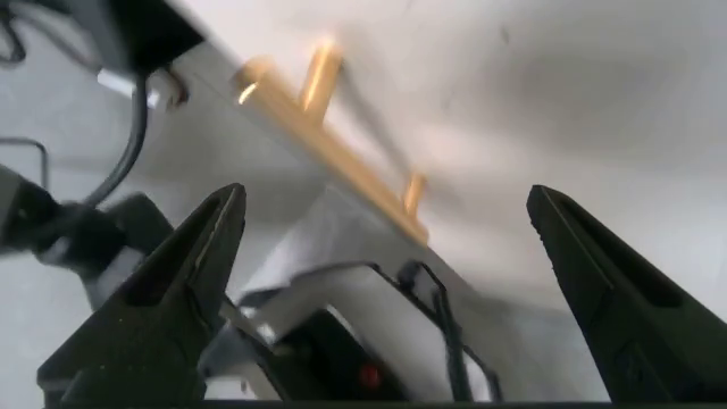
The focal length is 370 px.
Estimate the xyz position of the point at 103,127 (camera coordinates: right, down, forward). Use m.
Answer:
(-0.419, -0.124, 0.600)

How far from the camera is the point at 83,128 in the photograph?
23.00 inches

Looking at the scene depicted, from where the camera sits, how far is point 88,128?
1.927ft

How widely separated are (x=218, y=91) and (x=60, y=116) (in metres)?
0.24

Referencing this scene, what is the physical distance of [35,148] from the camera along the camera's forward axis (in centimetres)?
55.9

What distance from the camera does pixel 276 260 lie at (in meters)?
1.01

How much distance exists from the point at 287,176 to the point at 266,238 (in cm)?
18.4

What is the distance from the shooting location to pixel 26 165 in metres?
0.56

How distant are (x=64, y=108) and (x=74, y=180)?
0.12 m

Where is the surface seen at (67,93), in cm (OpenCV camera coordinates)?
(-43.7, -16.4, 54.8)

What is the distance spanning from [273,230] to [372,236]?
27.0 centimetres

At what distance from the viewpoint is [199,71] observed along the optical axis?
0.65 meters

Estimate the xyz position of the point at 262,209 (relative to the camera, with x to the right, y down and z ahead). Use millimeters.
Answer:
(-240, 14, 905)

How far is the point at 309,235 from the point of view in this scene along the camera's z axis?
0.98 m

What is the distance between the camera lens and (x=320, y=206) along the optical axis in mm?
984

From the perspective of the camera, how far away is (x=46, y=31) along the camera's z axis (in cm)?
50.3
